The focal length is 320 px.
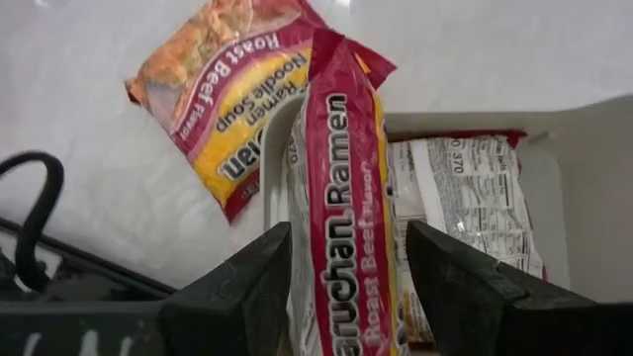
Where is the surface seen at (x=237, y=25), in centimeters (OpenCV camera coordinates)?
(-5.0, -9.5, 19.5)

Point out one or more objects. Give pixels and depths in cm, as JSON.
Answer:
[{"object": "dark red Maruchan packet", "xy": [340, 246], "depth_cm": 10.1}]

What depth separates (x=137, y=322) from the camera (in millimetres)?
35

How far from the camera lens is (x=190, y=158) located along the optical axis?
0.647 ft

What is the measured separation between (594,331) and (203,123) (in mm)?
193

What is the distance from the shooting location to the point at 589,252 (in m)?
0.197

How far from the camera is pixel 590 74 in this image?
0.750 feet

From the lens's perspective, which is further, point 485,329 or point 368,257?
point 368,257

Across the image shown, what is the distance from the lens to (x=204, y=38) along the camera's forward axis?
193 mm

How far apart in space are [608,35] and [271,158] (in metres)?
0.265

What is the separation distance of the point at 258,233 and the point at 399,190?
0.098 metres

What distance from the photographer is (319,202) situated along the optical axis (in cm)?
10.3

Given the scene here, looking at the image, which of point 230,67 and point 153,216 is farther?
point 153,216

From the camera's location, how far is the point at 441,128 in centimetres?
18.3

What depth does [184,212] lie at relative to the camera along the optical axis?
0.712 feet

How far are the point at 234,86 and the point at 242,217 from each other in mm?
85

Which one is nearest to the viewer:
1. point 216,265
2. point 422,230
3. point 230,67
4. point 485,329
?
point 485,329

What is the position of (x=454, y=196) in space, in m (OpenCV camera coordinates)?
(0.077, 0.009, 0.180)
